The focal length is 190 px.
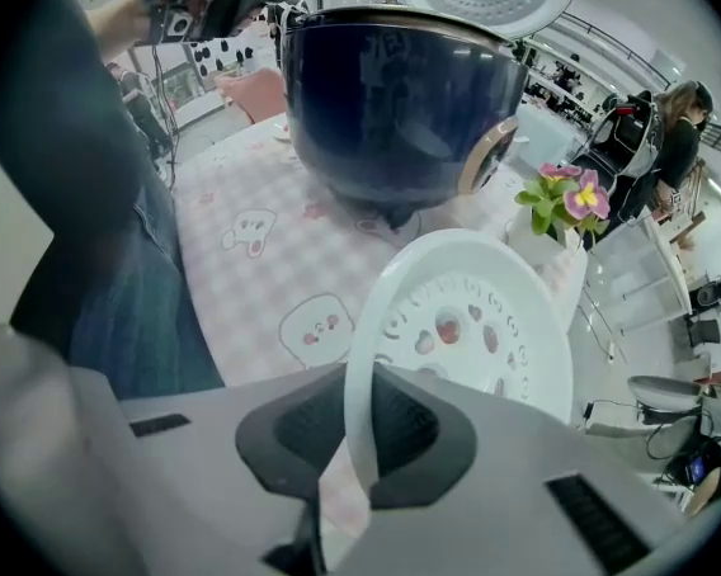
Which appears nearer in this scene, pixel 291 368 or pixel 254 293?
pixel 291 368

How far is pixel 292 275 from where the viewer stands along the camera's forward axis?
23.1 cm

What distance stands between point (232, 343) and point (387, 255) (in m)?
0.22

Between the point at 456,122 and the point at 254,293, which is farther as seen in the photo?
the point at 254,293

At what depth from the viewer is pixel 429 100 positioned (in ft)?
0.32

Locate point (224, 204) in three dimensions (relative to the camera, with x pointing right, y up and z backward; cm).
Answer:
(-23.9, 14.0, -27.6)

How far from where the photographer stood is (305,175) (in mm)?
297

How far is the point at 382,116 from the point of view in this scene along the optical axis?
11.6cm

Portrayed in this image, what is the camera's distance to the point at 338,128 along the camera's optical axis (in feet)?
0.44

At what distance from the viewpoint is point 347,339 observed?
0.21 m

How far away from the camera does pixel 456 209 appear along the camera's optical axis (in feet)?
0.90

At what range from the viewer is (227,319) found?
0.687ft

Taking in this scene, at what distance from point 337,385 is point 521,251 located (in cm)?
30.0

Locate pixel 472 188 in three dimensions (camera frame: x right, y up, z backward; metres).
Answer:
(0.124, 0.108, -0.176)

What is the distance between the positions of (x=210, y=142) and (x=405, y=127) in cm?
309.7

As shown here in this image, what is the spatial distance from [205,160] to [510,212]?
0.68m

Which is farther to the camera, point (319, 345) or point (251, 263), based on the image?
point (251, 263)

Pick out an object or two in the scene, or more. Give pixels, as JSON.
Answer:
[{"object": "steamer tray", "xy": [469, 329]}, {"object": "rice cooker", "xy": [397, 88]}]
